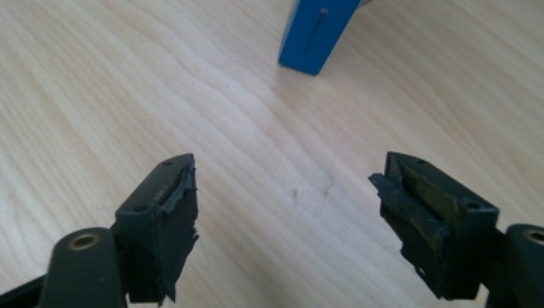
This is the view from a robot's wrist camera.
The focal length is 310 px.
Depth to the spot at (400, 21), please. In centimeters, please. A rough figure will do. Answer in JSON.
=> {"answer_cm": 24}
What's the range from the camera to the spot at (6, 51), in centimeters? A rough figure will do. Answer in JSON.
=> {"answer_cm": 17}
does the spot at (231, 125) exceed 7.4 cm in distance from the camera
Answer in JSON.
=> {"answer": true}
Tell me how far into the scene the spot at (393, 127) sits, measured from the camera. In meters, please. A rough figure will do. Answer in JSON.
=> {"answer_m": 0.20}
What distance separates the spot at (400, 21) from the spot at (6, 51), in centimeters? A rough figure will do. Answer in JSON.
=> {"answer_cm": 27}
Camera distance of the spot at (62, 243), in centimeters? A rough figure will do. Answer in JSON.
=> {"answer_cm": 6}
